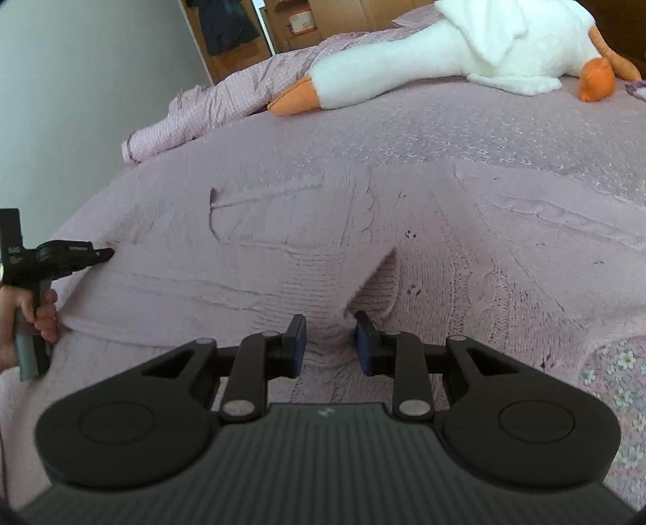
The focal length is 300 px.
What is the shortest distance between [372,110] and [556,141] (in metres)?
0.330

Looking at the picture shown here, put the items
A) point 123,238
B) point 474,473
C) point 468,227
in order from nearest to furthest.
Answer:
1. point 474,473
2. point 468,227
3. point 123,238

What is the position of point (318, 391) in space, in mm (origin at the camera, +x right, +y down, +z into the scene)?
(-5, 72, 143)

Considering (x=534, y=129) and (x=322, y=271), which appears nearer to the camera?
(x=322, y=271)

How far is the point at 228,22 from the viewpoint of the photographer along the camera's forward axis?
7.069 feet

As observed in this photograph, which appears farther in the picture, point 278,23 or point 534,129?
point 278,23

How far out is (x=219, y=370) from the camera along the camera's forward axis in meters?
0.085

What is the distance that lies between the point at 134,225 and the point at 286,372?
45.2 centimetres

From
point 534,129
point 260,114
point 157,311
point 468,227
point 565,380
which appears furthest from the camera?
point 260,114

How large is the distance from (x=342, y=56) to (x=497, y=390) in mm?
650

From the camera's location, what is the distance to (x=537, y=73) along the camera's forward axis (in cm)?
46.4

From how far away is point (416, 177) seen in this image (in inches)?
10.55

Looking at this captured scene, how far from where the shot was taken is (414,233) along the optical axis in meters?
0.211

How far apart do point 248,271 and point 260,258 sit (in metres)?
0.016

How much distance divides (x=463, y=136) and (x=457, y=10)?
16.04 inches

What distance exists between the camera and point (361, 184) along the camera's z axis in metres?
0.288

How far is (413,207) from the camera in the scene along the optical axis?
0.771 feet

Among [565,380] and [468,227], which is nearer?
[565,380]

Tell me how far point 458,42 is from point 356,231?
0.559 m

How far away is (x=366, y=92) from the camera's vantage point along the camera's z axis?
0.564 m

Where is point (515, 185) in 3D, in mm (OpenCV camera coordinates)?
(160, -56, 218)

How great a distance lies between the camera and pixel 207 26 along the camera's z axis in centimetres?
219.3

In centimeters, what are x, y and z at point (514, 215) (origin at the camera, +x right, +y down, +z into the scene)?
(13.9, -2.7, 19.3)
